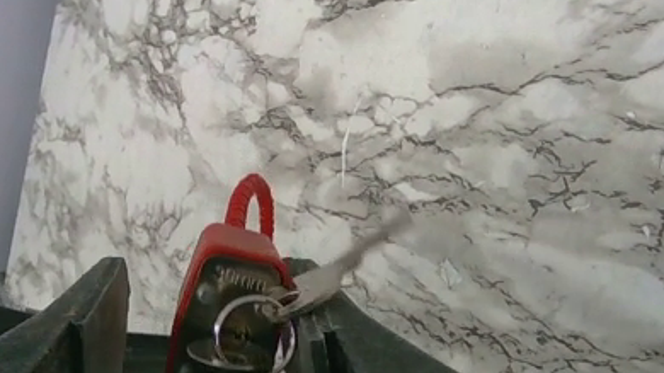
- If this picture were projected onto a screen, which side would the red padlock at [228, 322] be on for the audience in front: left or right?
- Left.
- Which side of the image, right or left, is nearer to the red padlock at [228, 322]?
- Left.
